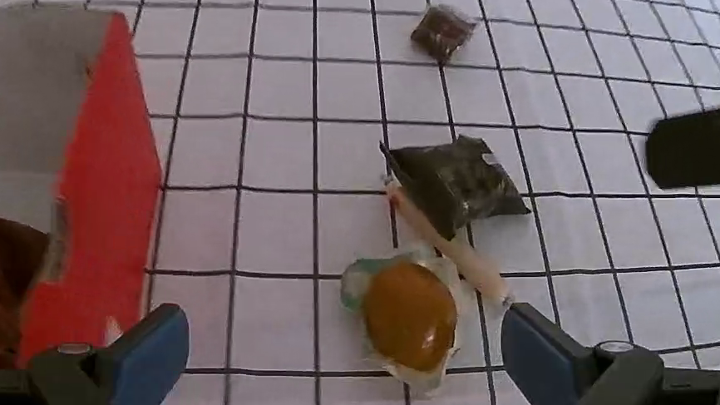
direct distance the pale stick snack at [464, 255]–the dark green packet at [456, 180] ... 38 millimeters
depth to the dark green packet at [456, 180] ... 263 millimeters
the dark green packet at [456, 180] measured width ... 47 millimeters
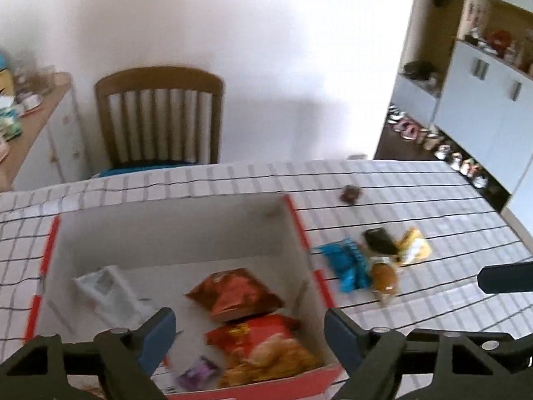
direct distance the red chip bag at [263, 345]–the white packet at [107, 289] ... 190 millimeters
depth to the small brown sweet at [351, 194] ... 510 millimeters
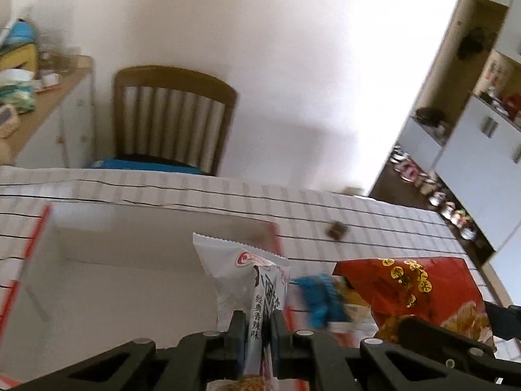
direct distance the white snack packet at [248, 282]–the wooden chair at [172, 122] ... 1023 millimeters
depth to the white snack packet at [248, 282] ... 141 millimeters
